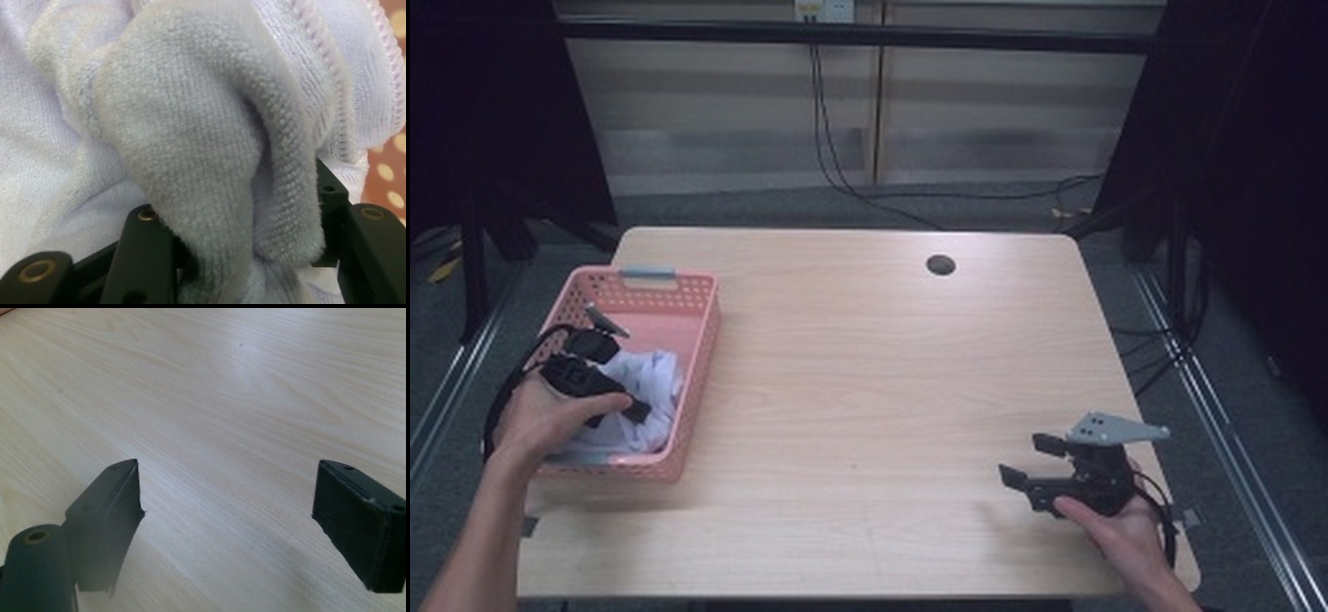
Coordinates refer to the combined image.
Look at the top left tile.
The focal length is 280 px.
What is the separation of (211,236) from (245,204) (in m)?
0.011

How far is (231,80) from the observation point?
0.063 meters

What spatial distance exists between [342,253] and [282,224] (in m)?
0.020

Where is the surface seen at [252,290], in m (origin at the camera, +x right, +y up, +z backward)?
(0.014, -0.038, -0.074)

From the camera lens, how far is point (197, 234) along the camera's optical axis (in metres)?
0.067

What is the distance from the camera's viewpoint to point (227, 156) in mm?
65

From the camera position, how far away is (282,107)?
62 mm

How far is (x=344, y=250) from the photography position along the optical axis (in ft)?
0.238

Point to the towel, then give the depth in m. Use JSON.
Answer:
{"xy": [204, 127], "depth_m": 0.064}

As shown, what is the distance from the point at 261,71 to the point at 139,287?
0.051m

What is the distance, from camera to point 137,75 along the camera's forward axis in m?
0.066

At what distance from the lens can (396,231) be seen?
6.2 centimetres

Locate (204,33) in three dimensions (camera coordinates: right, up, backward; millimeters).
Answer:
(0, 26, -61)

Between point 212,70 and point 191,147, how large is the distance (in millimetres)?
19

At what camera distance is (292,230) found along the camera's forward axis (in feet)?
0.229
